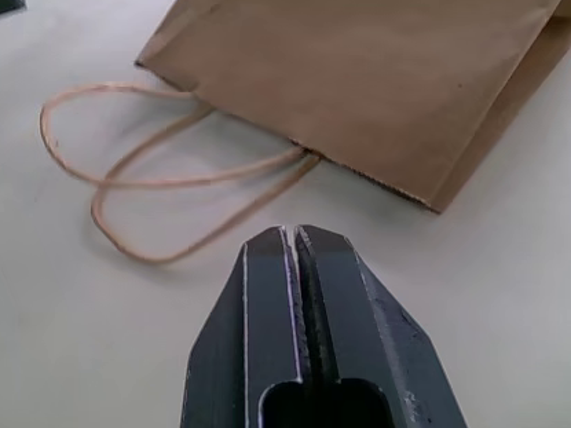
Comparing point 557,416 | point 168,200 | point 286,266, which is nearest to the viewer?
point 286,266

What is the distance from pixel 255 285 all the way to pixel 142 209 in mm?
184

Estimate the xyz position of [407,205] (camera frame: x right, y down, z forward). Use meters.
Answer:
(0.049, -0.003, 0.222)

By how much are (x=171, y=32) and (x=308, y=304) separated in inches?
10.78

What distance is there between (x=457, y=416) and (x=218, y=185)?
0.20 meters

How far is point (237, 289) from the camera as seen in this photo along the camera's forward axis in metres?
0.08

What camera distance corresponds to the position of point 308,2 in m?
0.28

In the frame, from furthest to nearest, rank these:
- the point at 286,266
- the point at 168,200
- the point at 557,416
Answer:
the point at 168,200 → the point at 557,416 → the point at 286,266

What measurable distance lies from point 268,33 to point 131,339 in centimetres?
16.8

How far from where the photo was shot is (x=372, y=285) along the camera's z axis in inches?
3.02

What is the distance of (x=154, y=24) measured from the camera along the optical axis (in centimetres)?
34.2

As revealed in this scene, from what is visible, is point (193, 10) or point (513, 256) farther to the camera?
point (193, 10)

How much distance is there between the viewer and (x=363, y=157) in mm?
235

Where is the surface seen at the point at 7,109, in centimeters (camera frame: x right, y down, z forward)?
(-16.7, -6.3, 31.3)

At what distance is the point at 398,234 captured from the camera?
215 mm

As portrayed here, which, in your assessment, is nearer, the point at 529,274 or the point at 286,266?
the point at 286,266

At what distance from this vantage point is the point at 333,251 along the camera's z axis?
8.1cm

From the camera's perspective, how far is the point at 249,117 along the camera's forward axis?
10.62 inches

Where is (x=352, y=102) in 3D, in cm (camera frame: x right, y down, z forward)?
(3.0, -5.0, 24.7)

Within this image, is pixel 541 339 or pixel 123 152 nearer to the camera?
pixel 541 339

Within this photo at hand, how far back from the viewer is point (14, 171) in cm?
28.0

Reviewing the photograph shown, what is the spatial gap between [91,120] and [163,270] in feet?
0.38
